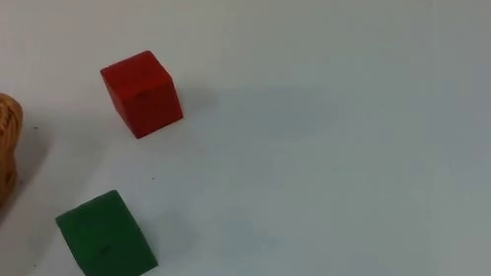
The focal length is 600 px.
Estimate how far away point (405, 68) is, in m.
0.603
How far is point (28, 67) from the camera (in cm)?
62.4
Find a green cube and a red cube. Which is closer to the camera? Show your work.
Green cube: pixel (105, 242), depth ≈ 43.2 cm
Red cube: pixel (143, 92), depth ≈ 52.5 cm
Depths: 43.2 < 52.5
Answer: green cube
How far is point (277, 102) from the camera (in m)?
0.581
